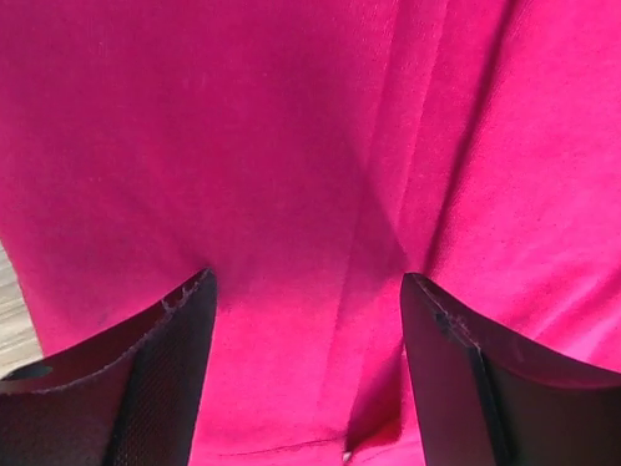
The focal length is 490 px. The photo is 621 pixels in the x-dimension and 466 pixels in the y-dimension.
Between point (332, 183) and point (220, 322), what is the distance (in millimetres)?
62

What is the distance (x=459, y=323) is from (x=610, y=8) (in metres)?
0.079

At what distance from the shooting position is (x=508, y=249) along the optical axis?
14.6 centimetres

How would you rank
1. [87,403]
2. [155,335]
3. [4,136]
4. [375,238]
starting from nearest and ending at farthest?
1. [87,403]
2. [155,335]
3. [4,136]
4. [375,238]

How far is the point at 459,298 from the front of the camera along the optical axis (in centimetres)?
15.7

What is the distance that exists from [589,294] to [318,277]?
9.1 centimetres

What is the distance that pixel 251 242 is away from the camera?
0.142m

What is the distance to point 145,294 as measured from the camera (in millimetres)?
152

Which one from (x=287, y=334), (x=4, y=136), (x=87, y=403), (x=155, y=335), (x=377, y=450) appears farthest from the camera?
(x=377, y=450)

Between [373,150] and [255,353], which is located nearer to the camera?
[373,150]

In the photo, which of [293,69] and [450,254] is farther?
[450,254]

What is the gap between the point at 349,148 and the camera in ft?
0.413

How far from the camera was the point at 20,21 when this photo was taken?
0.103m

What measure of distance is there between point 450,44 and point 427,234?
0.055 m

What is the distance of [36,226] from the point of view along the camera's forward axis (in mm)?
133

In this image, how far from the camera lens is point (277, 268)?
0.485 feet

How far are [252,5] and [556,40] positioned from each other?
0.070 metres

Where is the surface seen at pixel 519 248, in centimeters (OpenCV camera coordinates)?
(6.3, 0.5, 14.6)

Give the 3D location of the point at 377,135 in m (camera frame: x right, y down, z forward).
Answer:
(0.017, -0.025, 0.124)

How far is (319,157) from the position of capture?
0.127 meters

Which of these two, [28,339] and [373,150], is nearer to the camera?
[373,150]

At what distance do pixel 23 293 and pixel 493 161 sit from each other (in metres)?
0.140

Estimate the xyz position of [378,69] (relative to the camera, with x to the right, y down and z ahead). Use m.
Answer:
(0.016, -0.039, 0.114)
